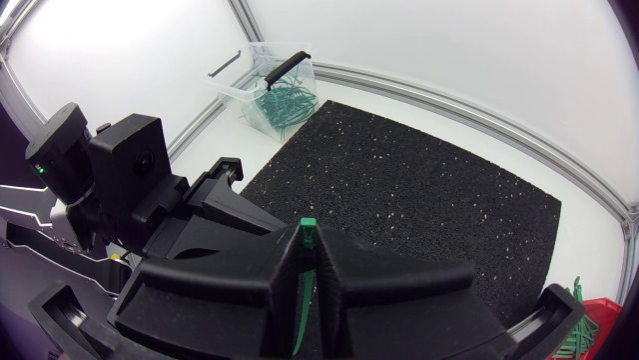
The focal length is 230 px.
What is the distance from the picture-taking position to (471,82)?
1.191 ft

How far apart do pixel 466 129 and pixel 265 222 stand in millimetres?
471

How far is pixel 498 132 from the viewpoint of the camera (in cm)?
35.2

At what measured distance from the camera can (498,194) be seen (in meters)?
0.29

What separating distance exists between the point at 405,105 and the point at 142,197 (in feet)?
1.73

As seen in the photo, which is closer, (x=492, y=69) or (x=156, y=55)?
(x=492, y=69)

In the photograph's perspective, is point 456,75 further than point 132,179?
Yes

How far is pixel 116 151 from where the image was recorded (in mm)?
84

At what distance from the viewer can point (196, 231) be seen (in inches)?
4.02

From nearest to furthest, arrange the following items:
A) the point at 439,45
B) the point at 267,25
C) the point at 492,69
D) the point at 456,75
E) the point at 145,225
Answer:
the point at 145,225
the point at 492,69
the point at 439,45
the point at 456,75
the point at 267,25

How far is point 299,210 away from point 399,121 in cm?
28.8

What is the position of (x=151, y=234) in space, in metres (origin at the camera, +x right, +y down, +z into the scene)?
(-0.090, 0.037, 0.101)

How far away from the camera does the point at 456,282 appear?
0.04 metres

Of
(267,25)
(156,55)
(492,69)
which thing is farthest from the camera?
(267,25)

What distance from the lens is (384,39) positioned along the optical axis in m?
0.44

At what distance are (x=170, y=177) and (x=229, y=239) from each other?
6.2cm

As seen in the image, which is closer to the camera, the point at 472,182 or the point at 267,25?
the point at 472,182

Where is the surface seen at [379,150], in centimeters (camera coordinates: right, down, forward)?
(13.4, -3.5, 42.3)

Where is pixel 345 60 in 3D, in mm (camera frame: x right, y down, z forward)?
(99, -300, 575)

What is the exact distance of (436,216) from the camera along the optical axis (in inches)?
12.50

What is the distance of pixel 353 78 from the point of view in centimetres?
55.6

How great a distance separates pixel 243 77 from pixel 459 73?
2.238 feet

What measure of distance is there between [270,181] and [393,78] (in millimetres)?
382
